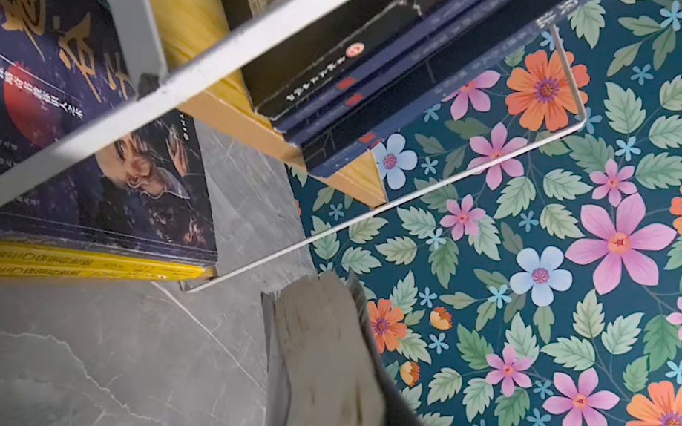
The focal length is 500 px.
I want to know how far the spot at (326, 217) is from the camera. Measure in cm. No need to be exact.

About 91 cm.

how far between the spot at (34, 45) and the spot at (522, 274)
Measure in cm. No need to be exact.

About 71 cm.

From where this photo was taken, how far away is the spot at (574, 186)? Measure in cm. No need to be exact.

About 79 cm.

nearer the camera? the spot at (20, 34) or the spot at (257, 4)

The spot at (257, 4).

